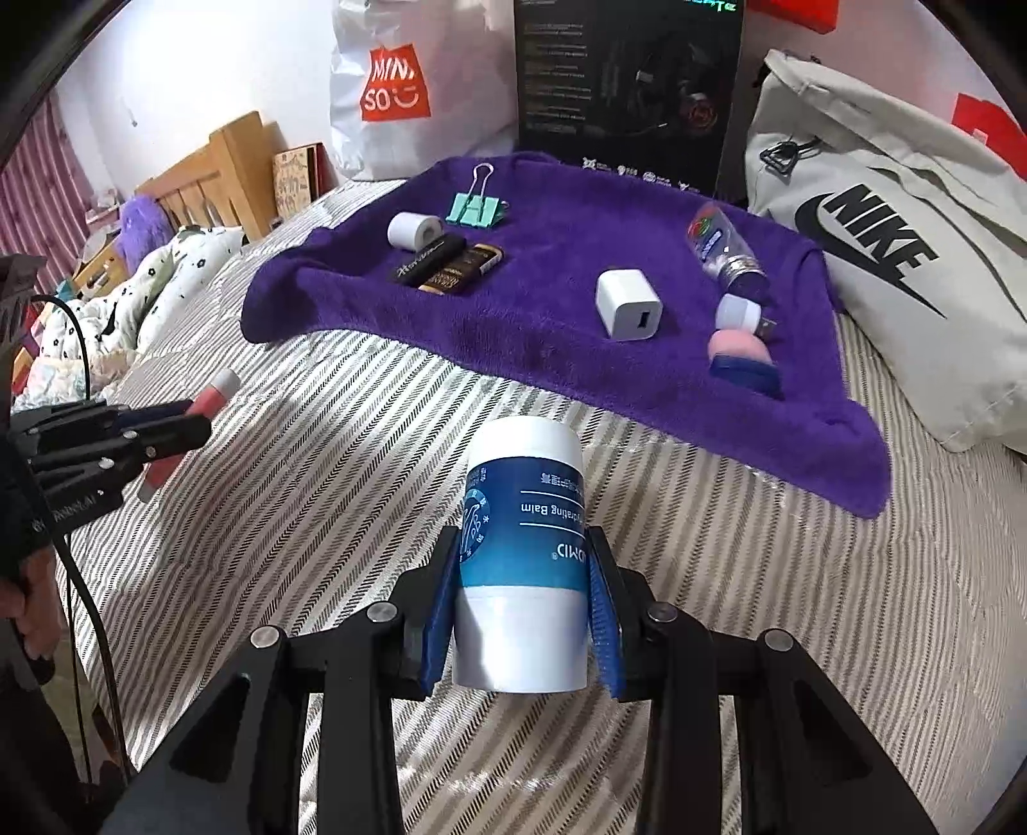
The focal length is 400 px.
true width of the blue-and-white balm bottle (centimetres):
3.2
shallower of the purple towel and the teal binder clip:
purple towel
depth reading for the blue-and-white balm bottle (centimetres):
8.6
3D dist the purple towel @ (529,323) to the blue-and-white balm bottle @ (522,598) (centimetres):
11.3
